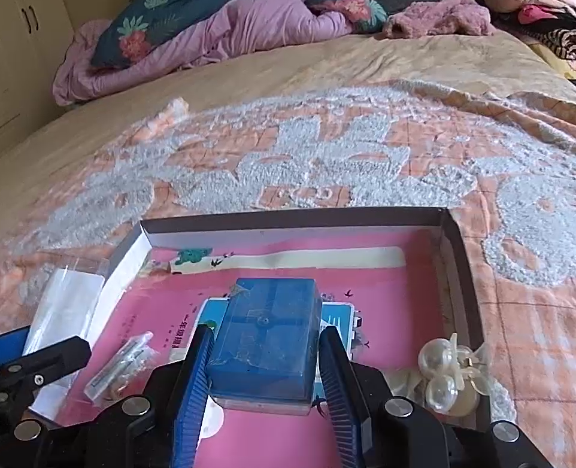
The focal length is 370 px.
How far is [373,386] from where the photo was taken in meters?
0.09

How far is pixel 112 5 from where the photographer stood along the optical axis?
204.8 centimetres

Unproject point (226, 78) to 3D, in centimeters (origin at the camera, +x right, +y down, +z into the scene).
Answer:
(-18.3, -47.5, 103.7)

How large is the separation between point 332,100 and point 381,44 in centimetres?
59.1

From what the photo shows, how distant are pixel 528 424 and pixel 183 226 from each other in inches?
13.37

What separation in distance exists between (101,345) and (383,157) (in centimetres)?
38.6

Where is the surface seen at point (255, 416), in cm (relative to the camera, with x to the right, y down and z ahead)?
(-1.9, 11.6, 21.3)

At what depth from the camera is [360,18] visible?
4.037 ft

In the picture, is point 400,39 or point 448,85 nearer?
point 448,85

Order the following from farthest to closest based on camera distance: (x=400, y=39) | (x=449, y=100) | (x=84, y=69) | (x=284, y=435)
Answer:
1. (x=84, y=69)
2. (x=400, y=39)
3. (x=449, y=100)
4. (x=284, y=435)

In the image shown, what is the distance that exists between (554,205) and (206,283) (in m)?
0.36

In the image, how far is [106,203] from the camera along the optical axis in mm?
498

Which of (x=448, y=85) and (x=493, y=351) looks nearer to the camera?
(x=493, y=351)

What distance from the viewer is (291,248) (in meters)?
0.33

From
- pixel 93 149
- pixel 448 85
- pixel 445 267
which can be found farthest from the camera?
pixel 93 149

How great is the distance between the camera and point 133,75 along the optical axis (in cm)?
134.7

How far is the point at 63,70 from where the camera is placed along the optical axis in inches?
54.35

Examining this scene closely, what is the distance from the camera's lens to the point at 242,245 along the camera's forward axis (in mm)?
350

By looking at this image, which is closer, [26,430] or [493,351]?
[26,430]

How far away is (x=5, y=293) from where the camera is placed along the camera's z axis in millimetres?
377

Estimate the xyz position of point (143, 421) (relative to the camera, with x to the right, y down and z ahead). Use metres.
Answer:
(-0.032, 0.042, 0.070)

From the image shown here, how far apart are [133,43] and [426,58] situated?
1101 millimetres

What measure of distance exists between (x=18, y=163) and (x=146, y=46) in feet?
2.29
